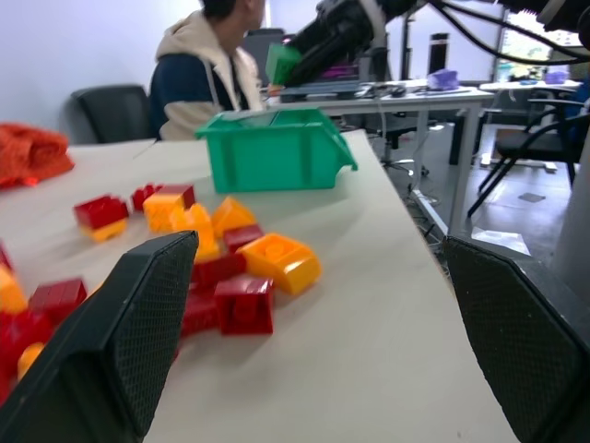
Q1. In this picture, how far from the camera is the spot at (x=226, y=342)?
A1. approx. 22.2 centimeters

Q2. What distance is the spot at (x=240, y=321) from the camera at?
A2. approx. 22.4 centimeters

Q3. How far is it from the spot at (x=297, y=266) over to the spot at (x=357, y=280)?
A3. approx. 5.1 centimeters

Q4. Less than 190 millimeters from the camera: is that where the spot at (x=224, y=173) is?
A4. no

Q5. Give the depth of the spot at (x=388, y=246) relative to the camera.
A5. approx. 31.6 centimeters

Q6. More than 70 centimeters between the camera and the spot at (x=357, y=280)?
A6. no

